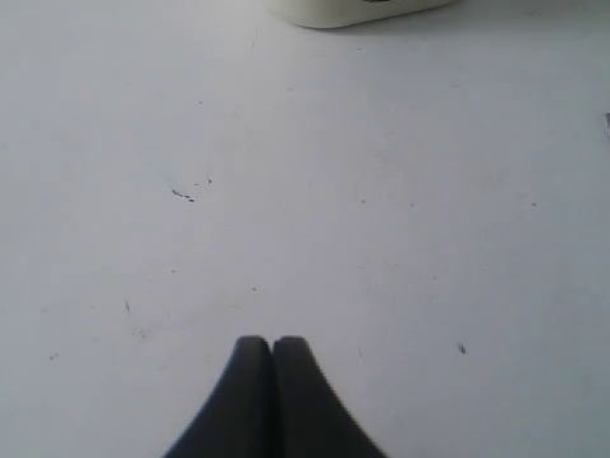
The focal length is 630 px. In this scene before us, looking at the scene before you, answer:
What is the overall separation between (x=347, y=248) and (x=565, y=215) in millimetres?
119

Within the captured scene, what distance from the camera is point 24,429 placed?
0.790 feet

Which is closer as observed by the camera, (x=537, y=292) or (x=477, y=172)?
(x=537, y=292)

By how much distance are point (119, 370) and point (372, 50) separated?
29.1cm

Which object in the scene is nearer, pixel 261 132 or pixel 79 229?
pixel 79 229

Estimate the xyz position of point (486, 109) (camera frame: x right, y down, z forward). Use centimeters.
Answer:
(11.4, -7.5, 40.5)

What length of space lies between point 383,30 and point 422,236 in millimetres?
203

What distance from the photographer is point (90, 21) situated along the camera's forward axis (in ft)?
1.54

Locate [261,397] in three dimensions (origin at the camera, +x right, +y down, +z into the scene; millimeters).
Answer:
(-6, 25, 93)

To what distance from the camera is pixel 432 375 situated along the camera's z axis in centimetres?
26.6

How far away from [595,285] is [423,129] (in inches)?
5.29

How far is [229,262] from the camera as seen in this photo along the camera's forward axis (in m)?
0.31

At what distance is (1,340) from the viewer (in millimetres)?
271

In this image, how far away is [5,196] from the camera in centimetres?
33.9

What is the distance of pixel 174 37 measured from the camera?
456 millimetres

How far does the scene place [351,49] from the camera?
44.7 cm

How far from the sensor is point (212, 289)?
0.29 meters

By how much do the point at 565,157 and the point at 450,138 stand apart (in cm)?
6.4

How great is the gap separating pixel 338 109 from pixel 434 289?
0.490 ft

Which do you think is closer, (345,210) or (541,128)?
(345,210)

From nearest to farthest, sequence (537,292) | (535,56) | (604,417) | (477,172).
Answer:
(604,417), (537,292), (477,172), (535,56)

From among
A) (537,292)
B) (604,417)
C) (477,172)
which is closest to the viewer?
(604,417)

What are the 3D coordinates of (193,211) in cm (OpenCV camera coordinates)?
(-6.0, -0.9, 33.4)
